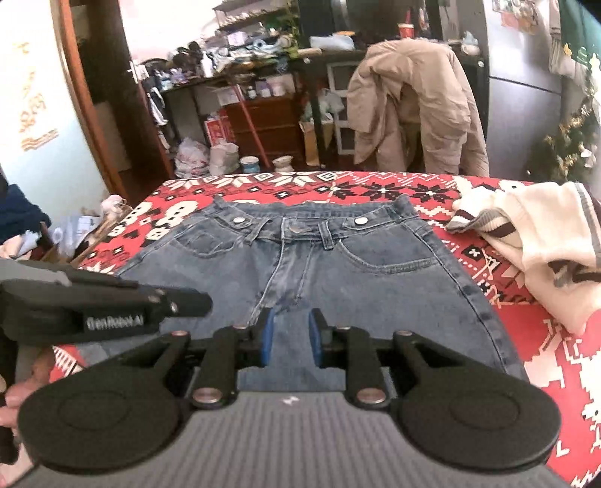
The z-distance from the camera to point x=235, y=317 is 27.5 centimeters.
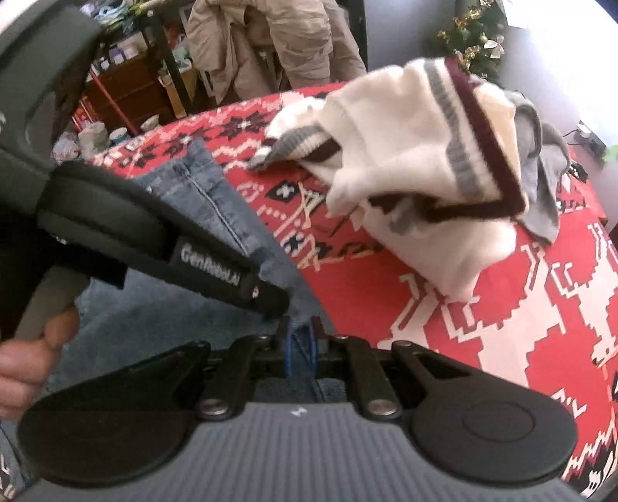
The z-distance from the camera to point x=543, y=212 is 18.3 centimeters.
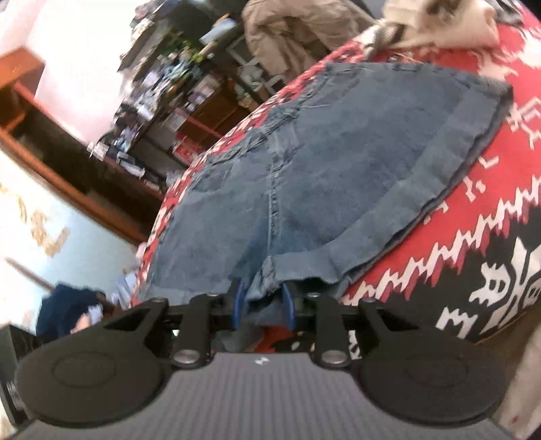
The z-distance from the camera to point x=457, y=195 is 13.8 centimeters.
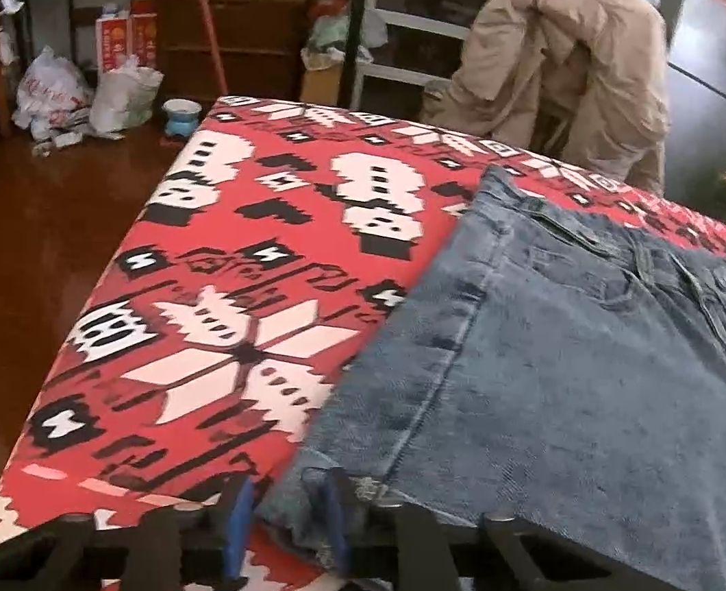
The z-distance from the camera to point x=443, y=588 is 6.7 centimeters.
